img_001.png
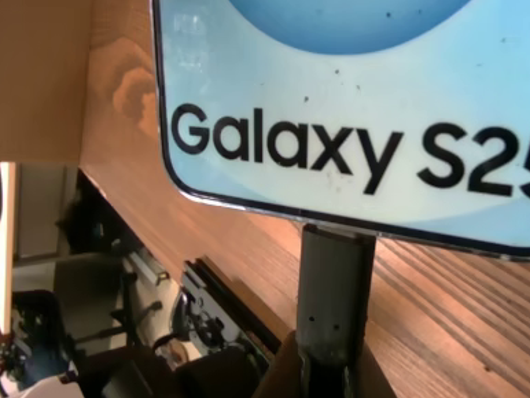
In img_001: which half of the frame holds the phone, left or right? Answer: right
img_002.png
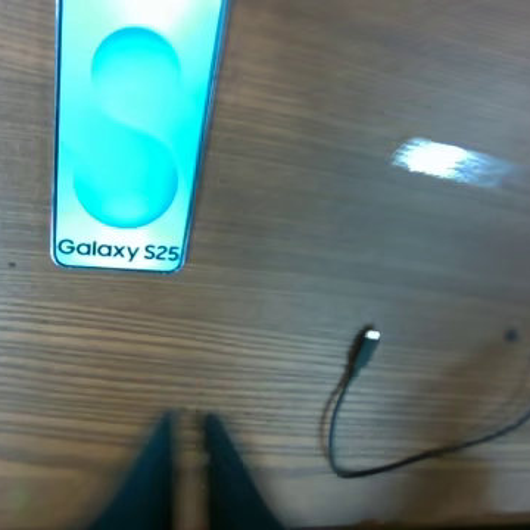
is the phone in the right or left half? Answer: left
